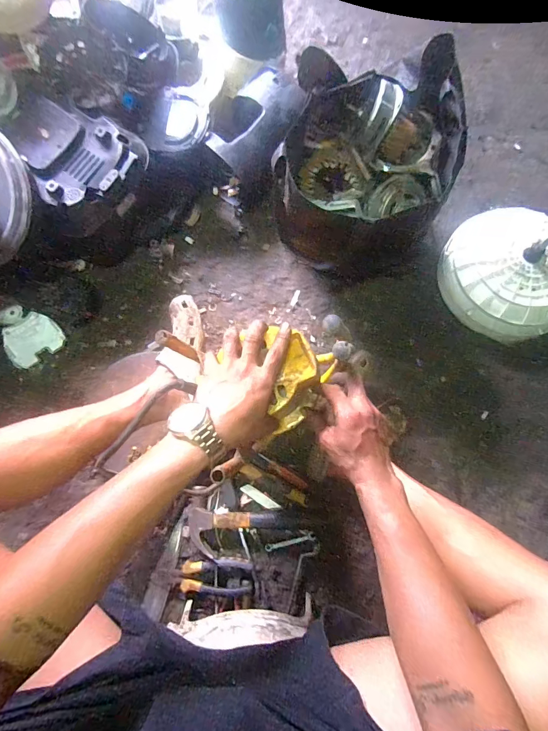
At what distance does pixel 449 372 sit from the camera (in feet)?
2.63

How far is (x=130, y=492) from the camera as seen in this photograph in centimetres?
34.4

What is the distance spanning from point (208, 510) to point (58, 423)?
0.33 meters

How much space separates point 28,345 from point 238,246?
0.52 meters

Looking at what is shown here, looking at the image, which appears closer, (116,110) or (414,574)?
(414,574)

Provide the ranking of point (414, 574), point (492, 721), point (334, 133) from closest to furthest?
point (492, 721), point (414, 574), point (334, 133)

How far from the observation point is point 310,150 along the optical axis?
67.9cm

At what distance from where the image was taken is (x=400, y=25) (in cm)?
103.4

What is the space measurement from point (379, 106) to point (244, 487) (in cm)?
70.6

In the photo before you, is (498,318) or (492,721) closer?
(492,721)

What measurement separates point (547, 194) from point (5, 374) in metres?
1.31

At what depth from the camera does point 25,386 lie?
799mm

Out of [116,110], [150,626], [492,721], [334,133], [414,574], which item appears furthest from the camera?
[116,110]

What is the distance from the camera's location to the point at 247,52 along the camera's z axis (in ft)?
2.90

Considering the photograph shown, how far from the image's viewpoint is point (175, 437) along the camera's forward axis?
14.78 inches

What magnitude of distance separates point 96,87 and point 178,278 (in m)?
0.38

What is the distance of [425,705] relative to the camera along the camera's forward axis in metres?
0.34

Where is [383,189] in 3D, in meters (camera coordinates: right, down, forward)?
(0.191, -0.306, 0.650)

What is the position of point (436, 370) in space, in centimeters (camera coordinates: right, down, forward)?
(35.3, 1.1, 80.7)

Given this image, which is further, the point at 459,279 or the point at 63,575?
the point at 459,279

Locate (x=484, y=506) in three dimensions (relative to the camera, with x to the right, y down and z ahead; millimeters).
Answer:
(420, 281, 744)

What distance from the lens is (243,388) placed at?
1.363 feet

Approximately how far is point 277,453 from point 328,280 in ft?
1.36
